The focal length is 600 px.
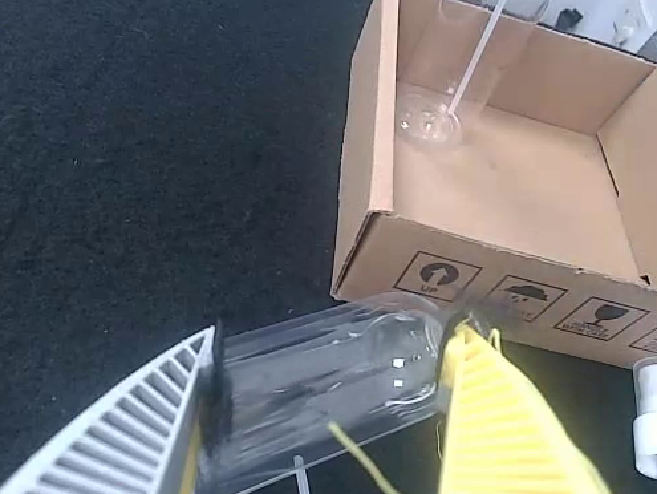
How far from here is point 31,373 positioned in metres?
0.187

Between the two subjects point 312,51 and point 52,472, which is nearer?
point 52,472

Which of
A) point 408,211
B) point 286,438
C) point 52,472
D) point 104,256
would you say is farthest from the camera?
point 408,211

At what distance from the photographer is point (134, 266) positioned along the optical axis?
0.220m

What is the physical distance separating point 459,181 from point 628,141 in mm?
100

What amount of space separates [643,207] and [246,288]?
0.202m

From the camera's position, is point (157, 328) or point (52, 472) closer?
point (52, 472)

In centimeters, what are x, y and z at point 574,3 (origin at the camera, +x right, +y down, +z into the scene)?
(59.3, -59.0, 150.7)

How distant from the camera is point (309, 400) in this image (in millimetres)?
184

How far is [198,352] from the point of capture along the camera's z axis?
11.2cm

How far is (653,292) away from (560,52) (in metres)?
0.151

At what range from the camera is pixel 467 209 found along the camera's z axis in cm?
28.6

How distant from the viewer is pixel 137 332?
205mm

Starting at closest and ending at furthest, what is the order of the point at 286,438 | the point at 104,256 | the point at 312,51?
1. the point at 286,438
2. the point at 104,256
3. the point at 312,51

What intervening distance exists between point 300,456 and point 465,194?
15.7cm

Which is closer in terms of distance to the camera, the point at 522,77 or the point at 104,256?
the point at 104,256

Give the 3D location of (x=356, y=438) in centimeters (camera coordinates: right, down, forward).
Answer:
(0.9, 6.2, 19.7)

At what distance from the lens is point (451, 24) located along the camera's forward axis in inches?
11.06

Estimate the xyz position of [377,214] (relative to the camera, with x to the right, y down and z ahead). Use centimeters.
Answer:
(1.6, -1.0, 19.5)

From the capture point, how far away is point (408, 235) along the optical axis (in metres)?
0.197

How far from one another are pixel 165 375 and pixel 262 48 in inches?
9.87

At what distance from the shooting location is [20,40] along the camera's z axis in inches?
10.78
